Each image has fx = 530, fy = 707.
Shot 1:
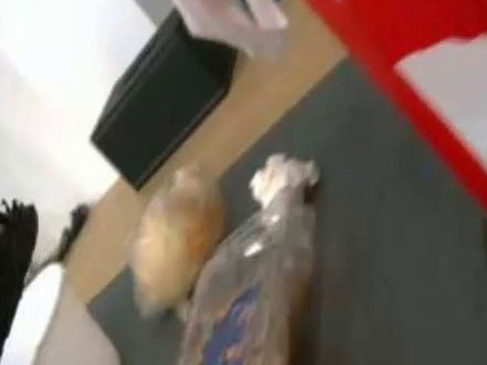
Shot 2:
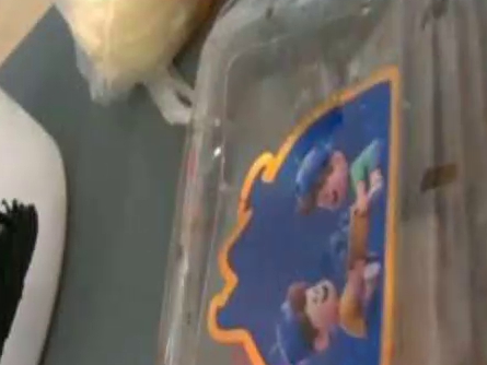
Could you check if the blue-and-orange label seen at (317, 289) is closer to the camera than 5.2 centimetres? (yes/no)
no

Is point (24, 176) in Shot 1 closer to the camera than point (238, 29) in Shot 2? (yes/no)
no

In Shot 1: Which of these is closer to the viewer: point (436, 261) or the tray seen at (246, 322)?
point (436, 261)

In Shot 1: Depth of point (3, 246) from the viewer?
11.0 centimetres

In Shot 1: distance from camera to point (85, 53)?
88.9 centimetres

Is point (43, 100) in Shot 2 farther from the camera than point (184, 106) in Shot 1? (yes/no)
no

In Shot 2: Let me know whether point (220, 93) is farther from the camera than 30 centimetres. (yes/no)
no

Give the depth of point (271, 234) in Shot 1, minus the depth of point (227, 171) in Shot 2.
22.1 centimetres

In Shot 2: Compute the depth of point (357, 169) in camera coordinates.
12.3 centimetres

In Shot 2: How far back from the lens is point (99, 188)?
29.5 centimetres

